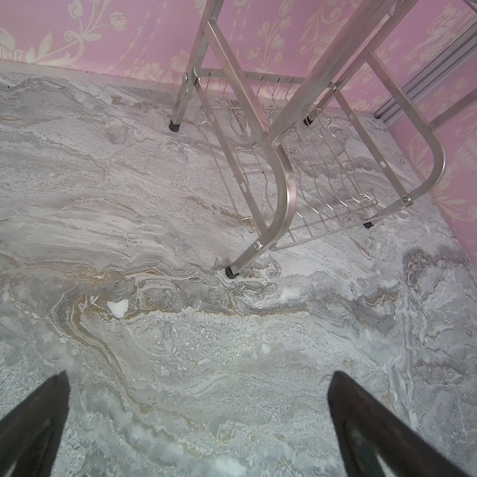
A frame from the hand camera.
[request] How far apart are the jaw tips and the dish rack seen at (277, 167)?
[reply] It measures 19.0cm.
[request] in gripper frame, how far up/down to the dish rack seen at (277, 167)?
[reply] It's 3.0cm up.
